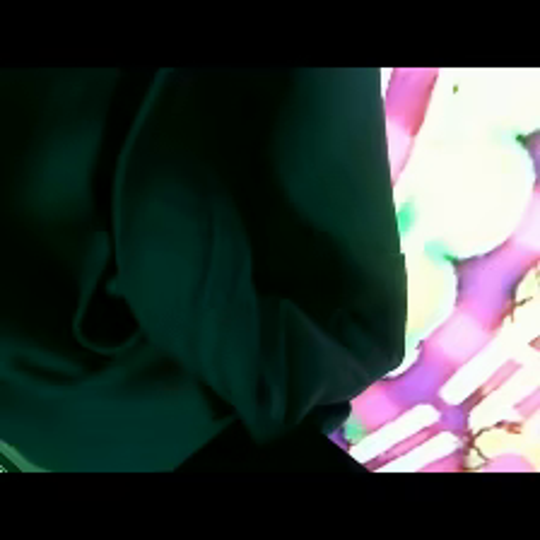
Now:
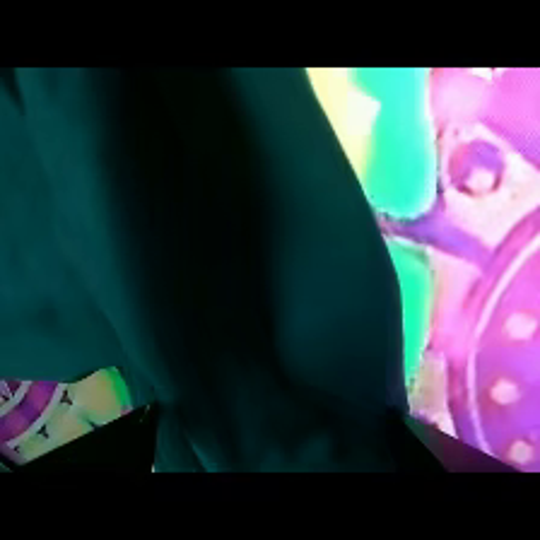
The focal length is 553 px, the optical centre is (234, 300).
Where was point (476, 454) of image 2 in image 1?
on the gripper
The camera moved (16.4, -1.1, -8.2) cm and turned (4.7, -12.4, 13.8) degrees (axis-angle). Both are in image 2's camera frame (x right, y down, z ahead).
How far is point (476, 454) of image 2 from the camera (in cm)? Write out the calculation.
Same point in image 1: it moves with the camera, so can't triangulate
Depth by eye: about 14.6 cm
